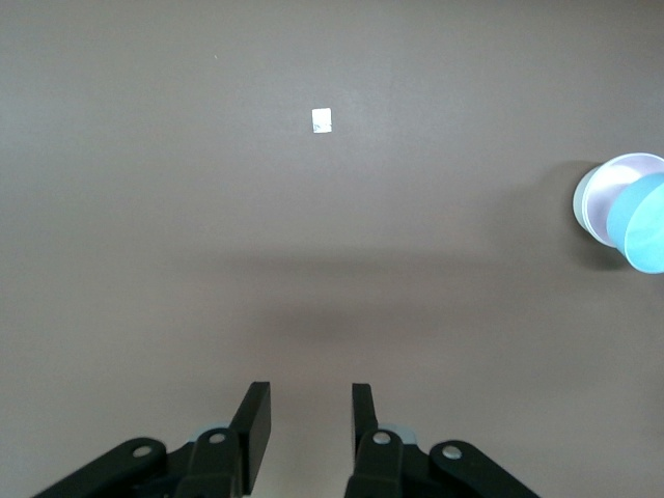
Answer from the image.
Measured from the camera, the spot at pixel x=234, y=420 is 13.5 cm away.
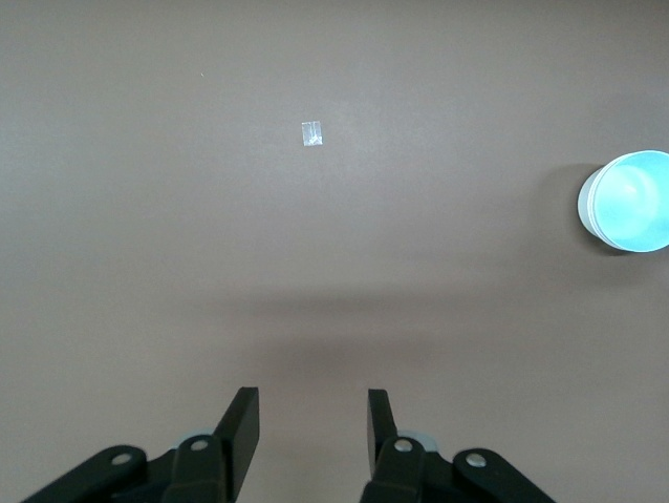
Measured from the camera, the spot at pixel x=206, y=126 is 53.7 cm away.
